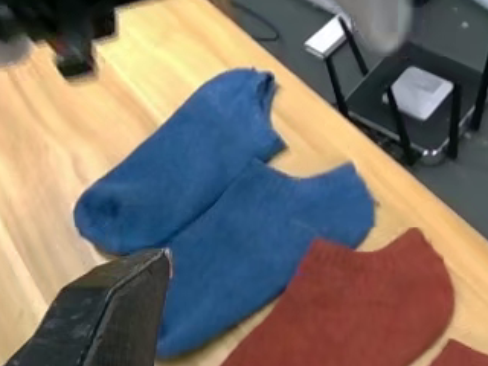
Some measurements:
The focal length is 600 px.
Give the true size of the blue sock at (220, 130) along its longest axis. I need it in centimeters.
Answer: approx. 17.5 cm
